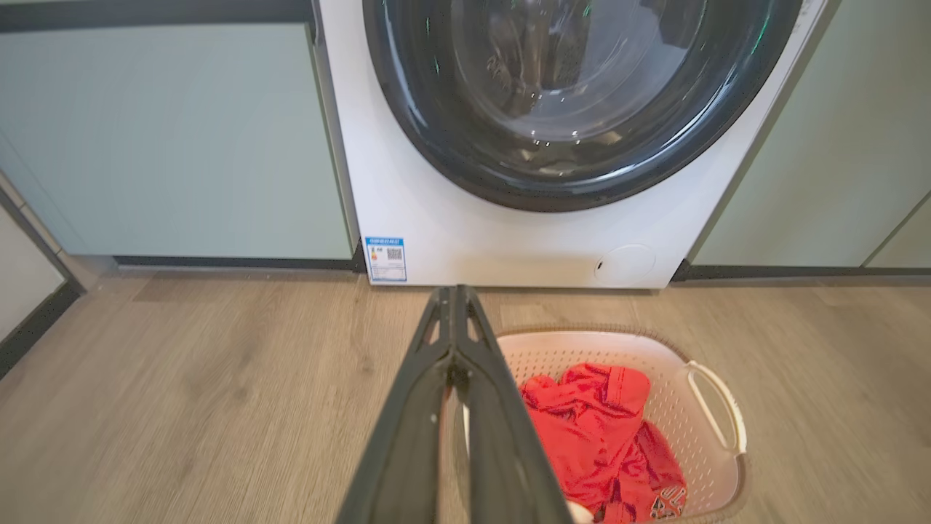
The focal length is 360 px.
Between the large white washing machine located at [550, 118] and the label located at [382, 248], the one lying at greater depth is the label.
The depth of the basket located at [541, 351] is 20.0 in.
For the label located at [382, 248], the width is 2.6 in.
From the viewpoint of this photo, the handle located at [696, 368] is 17.1 in away.
